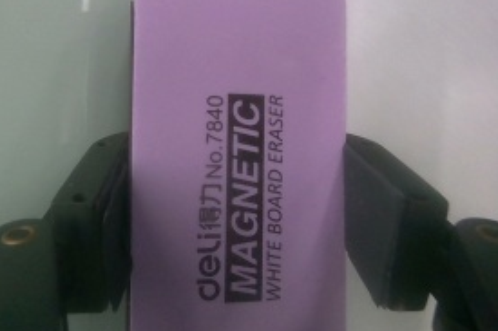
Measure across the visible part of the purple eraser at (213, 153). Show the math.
Actual span ≈ 4.4 cm
Edge pixels: (133, 153), (341, 153)
Span in the image = 341 - 133 = 208 px
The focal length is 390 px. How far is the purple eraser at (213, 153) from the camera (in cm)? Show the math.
Distance = focal length × actual span / span in the image = 390 × 4.4 / 208 = 8.3 cm
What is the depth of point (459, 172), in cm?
17.7
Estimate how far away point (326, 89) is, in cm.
8.5
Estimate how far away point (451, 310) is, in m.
0.062
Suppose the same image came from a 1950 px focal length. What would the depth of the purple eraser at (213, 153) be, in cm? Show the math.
Distance = focal length × actual span / span in the image = 1950 × 4.4 / 208 = 41.2 cm
